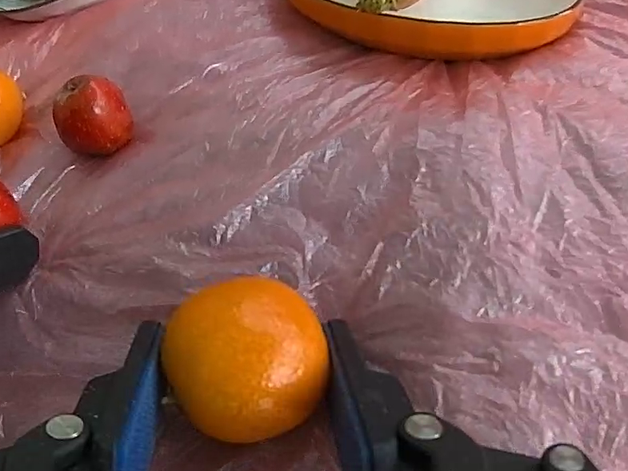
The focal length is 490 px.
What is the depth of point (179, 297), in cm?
13.7
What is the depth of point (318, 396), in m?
0.10
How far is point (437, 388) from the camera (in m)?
0.10
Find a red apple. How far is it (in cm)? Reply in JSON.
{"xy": [90, 107], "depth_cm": 17.4}
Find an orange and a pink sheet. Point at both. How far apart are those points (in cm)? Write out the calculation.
Orange: pixel (246, 346), depth ≈ 9.9 cm
Pink sheet: pixel (592, 241), depth ≈ 11.4 cm
Difference in the image plane ≈ 10.0 cm
Depth difference = 11.4 - 9.9 = 1.5 cm
Total distance = √(difference in the image plane² + depth difference²) = √(10.0² + 1.5²) = 10.1 cm
